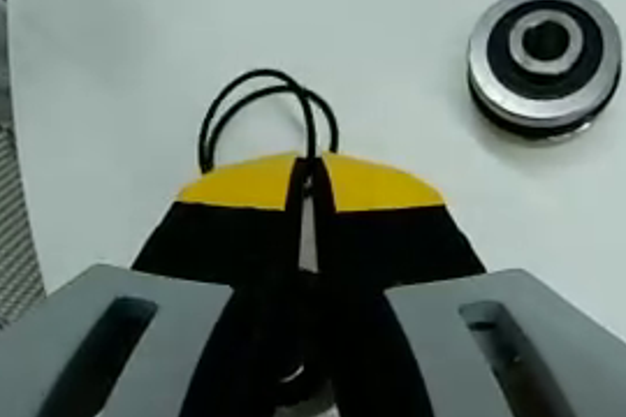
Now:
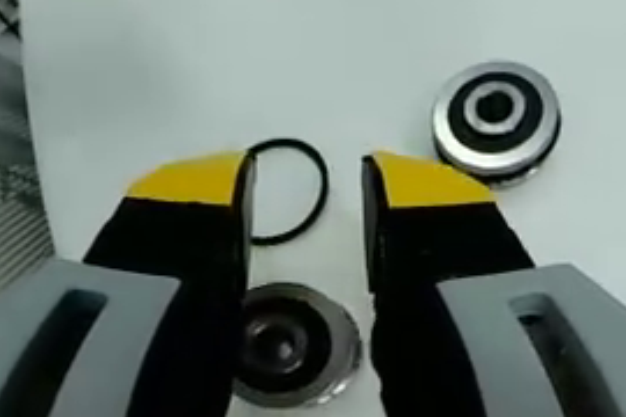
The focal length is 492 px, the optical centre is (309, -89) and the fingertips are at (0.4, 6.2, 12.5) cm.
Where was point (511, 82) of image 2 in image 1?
[565, 11]
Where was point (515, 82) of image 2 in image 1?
[570, 11]
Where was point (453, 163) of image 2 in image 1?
[494, 113]
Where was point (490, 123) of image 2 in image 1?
[541, 61]
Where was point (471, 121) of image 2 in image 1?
[518, 58]
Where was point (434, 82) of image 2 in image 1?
[466, 18]
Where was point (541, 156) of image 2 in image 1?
[599, 106]
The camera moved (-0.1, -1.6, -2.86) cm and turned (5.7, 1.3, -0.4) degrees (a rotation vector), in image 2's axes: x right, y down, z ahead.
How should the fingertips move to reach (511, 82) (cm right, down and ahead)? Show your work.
Match in image 1: (565, 11)
Lens distortion: significant, but it mostly cancels in the depth
Corrected for the turn = (565, 11) rotated by (-5.7, -1.3, 0.4) degrees = (556, 64)
Shift in x = 556 − 511 = 45 px
Pixels from centre = 556 − 309 = 247 px
Depth = (focal length × move right − pixels from centre × move ahead) / shift = (492 × (-0.1) − 247 × (-2.86)) / 45 = (-49.2 − (-706.42)) / 45 = 657.22 / 45 = 14.6 cm
Right of the camera ≈ 6.7 cm
Down from the camera ≈ 5.7 cm
Offset = (right, down, depth) − fingertips = (6.7, 5.7, 14.6) − (0.4, 6.2, 12.5) = (6.3, -0.5, 2.1) cm
Between the fingers? no
